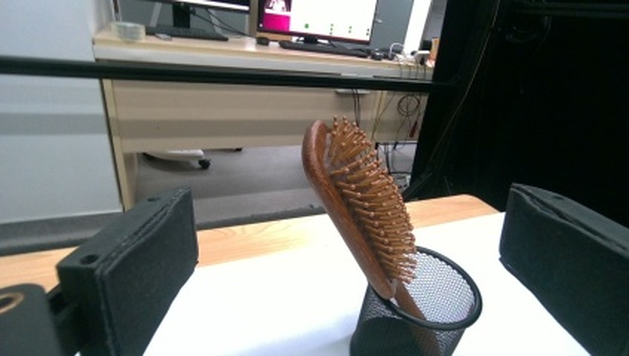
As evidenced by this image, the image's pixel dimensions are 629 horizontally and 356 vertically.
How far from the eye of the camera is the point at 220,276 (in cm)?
36.1

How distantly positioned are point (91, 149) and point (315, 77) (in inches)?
34.00

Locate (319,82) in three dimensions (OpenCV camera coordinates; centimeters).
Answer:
(1.5, -32.7, 109.6)

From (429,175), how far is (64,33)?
147.0cm

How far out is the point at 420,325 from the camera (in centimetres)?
21.9

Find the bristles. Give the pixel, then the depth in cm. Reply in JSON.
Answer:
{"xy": [374, 200], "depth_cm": 19.7}

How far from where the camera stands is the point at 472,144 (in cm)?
143.9

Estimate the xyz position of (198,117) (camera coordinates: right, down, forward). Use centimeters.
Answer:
(-47.9, -24.7, 131.4)

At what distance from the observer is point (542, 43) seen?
1.244 metres

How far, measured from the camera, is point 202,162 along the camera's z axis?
73.32 inches

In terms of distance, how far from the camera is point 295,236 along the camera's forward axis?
0.465 m

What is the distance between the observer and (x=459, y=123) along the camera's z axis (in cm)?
138.1

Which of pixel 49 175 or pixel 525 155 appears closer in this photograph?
pixel 49 175

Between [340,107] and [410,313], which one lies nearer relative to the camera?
[410,313]

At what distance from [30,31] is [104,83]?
8.84 inches

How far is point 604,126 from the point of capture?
1.094 metres

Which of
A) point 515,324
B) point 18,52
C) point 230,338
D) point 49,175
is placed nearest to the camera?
point 230,338

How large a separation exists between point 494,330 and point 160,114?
4.188ft
